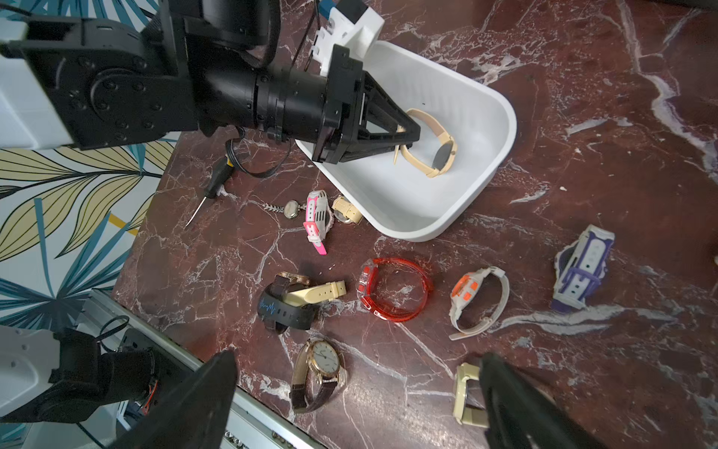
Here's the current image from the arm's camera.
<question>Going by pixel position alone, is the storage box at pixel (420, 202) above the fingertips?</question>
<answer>Yes</answer>
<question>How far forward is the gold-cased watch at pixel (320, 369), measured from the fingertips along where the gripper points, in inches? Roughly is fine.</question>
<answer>About 4 in</answer>
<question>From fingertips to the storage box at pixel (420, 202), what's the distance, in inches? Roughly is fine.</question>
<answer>About 9 in</answer>
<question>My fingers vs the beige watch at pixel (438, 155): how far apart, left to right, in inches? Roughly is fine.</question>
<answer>4 in right</answer>
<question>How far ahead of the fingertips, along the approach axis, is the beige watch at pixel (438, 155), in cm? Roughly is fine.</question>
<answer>About 24 cm</answer>
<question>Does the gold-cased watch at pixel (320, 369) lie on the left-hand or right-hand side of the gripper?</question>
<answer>Left</answer>
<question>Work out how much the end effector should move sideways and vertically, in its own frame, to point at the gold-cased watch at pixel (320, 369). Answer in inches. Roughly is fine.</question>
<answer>1 in left; 6 in down</answer>
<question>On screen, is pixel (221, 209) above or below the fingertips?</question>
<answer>Above</answer>
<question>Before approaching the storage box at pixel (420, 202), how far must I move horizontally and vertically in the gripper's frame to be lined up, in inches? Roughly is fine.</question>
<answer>3 in right; 1 in down</answer>
